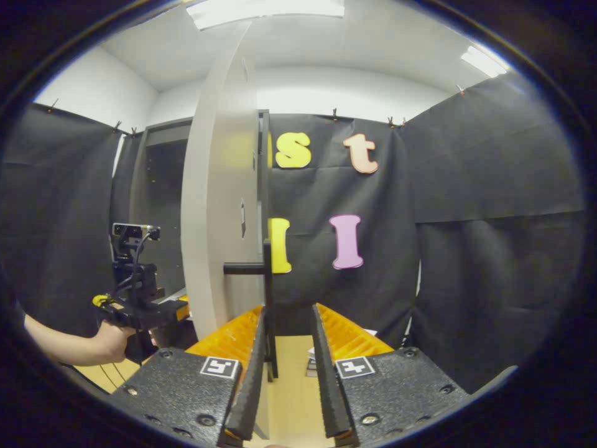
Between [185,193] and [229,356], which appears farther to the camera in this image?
[185,193]

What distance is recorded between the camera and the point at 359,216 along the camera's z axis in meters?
0.934

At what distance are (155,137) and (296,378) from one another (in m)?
1.093

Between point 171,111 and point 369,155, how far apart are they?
1305mm

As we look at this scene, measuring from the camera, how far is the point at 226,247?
14.0 centimetres

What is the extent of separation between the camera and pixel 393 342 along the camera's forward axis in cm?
82.2

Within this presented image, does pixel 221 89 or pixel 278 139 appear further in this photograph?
pixel 278 139

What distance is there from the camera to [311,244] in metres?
0.908

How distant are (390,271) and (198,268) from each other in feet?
3.166

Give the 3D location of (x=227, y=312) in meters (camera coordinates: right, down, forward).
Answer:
(-0.051, 0.072, 0.124)

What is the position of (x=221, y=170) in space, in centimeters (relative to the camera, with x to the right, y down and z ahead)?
(-5.4, -4.3, 12.9)

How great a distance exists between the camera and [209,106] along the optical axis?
0.101 m

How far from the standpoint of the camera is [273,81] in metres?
1.115

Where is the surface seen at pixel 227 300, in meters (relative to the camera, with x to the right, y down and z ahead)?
(-0.051, 0.063, 0.130)

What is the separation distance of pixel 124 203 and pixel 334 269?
40.92 inches

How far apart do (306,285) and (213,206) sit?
0.829 metres

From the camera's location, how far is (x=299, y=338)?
2.317 feet

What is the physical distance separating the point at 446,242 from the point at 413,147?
612 mm

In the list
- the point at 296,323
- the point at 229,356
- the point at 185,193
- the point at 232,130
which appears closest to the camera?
the point at 229,356

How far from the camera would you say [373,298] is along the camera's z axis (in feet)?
2.830

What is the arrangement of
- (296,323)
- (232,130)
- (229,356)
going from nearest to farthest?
(229,356) < (232,130) < (296,323)

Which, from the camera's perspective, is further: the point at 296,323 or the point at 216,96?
the point at 296,323

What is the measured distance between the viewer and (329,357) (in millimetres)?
71
